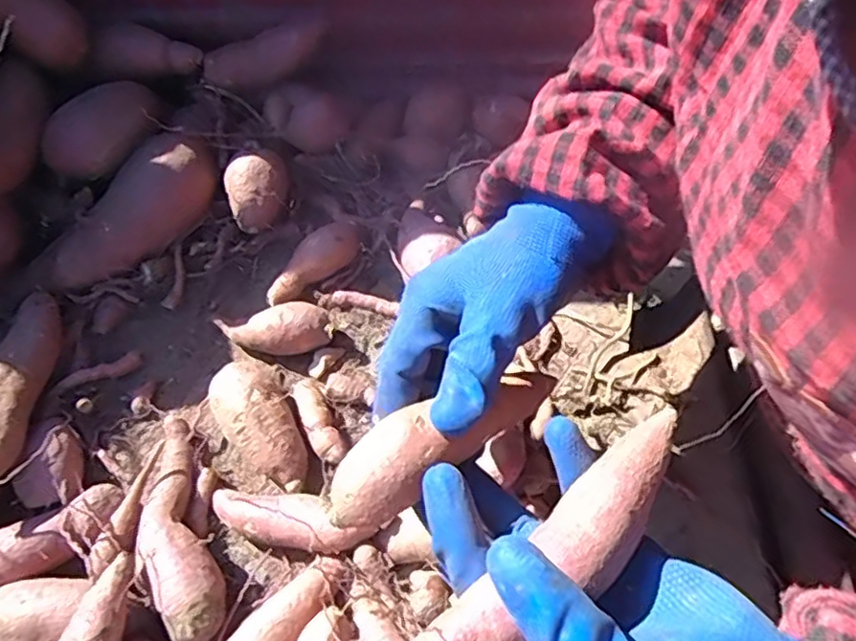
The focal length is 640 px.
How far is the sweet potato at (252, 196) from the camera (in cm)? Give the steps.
Opposite edges: (255, 149), (255, 234)
True size ≈ 7.1 cm
Size in pixels = 234 - 149 = 85 px
Depth = focal length × true size / size in pixels = 640 × 7.1 / 85 = 53.5 cm
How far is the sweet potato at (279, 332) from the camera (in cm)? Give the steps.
Opposite edges: (224, 335), (326, 310)
True size ≈ 7.8 cm
Size in pixels = √((326 - 224)² + (335 - 310)²) = 105 px
Depth = focal length × true size / size in pixels = 640 × 7.8 / 105 = 47.5 cm
